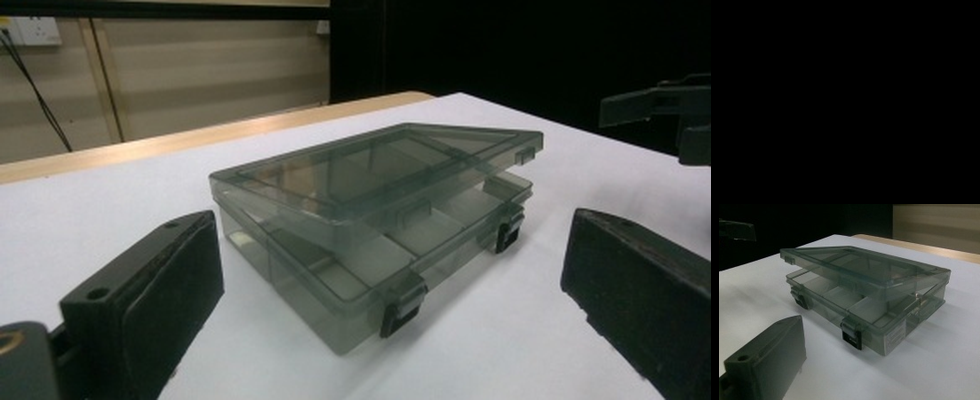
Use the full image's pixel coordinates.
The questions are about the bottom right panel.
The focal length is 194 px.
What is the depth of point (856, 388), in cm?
17.1
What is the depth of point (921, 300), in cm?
20.7
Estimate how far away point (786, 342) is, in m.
0.076
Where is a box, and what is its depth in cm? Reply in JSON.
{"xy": [865, 287], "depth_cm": 16.6}
